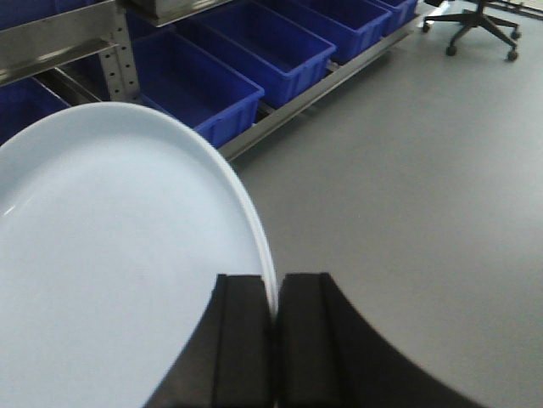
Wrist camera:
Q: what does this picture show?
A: a round white dish, like a plate or shallow bowl, is at the black gripper, with blue bins and a grey floor behind it.
Q: I want the one farther from the camera, point x=426, y=94 or the smooth grey floor seen at x=407, y=187.
A: point x=426, y=94
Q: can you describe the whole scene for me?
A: a big white plate or shallow bowl fills the lower left, right by the dark gripper fingers at the bottom. behind it, a row of blue bins sits along a metal frame at the top left. the rest is mostly smooth grey floor, with the wheeled base of a black chair at the top right.
Q: farther from camera: point x=361, y=188 than point x=305, y=351? (Y/N)
A: Y
Q: Can you tell how far point x=329, y=325 is from the camera?
A: 0.3 feet
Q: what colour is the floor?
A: the floor is grey.
